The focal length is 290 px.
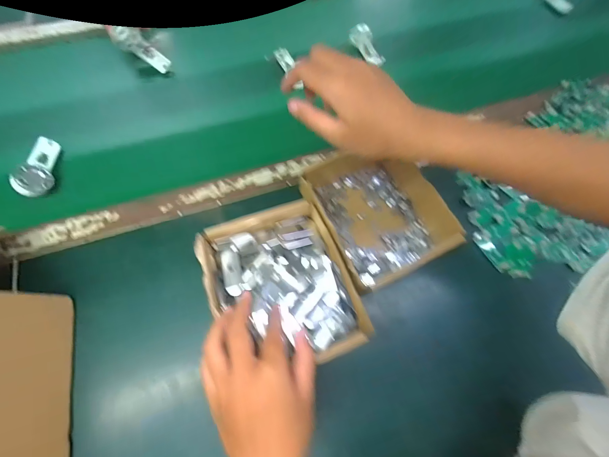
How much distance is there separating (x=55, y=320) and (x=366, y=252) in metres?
0.367

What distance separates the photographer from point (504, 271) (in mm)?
369

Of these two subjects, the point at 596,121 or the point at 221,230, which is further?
the point at 596,121

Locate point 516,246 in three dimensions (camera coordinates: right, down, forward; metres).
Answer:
(0.279, 0.024, 0.376)

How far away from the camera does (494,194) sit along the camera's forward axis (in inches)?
15.92

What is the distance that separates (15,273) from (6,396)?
0.493 feet

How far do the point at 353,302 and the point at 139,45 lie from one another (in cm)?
52.7

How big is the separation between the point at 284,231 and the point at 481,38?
75.5 cm

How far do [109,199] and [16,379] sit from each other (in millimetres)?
724

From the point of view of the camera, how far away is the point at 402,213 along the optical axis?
15.28 inches

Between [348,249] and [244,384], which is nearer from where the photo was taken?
[244,384]

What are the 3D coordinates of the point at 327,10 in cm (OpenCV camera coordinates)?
(5.9, -56.3, 73.9)

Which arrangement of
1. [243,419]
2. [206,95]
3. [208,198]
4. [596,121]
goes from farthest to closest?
[206,95] → [596,121] → [208,198] → [243,419]

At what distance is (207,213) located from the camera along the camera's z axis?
0.388 m

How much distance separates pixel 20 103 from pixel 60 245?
55.5 cm

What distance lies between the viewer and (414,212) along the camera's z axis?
1.282 feet

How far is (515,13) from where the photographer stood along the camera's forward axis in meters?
0.638

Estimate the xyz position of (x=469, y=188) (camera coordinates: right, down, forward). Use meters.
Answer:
(0.235, -0.057, 0.406)

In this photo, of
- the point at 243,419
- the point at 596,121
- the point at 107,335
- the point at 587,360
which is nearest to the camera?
the point at 243,419

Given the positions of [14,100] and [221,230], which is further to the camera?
[14,100]

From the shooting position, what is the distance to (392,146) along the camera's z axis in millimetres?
258

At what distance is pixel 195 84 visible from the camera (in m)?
0.831

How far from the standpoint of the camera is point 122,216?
380mm
